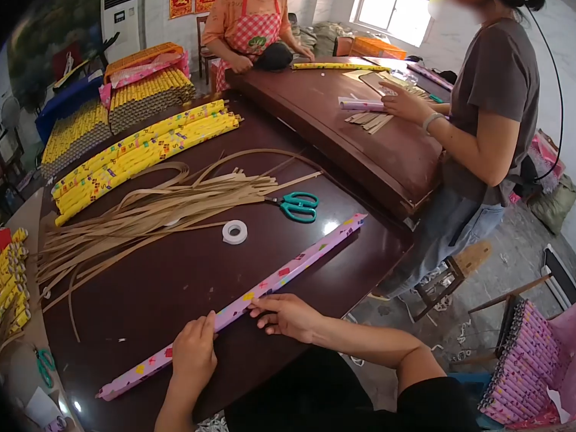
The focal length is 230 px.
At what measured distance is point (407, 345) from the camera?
31.1 cm

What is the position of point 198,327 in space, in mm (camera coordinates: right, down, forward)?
(-148, 177, 325)

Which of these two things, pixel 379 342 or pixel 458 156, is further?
pixel 458 156

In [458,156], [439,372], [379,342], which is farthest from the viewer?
[458,156]

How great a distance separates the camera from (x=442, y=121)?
1.365 feet

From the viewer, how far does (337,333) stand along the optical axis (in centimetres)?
32.0

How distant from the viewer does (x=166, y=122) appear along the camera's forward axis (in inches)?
26.14

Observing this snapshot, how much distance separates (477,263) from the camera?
2.611 feet

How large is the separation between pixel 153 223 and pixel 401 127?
81.0 centimetres

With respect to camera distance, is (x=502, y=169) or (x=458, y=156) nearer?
(x=502, y=169)

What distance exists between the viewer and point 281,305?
0.35 meters

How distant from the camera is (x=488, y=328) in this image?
99.1 cm

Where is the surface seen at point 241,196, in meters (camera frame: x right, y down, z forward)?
(-0.113, -0.047, 0.556)

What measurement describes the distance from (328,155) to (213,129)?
1.235ft

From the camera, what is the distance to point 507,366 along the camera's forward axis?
0.48m

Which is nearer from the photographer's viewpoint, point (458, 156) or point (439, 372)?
point (439, 372)

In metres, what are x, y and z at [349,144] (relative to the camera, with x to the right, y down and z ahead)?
(0.164, -0.197, 0.603)

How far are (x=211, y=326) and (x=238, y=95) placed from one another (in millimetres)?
857

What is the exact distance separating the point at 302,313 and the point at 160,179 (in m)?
0.51

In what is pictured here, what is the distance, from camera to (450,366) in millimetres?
909

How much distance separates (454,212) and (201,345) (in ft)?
2.23

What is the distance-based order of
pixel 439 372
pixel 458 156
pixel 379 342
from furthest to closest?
pixel 458 156, pixel 379 342, pixel 439 372

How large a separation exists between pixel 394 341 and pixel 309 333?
14.2 cm
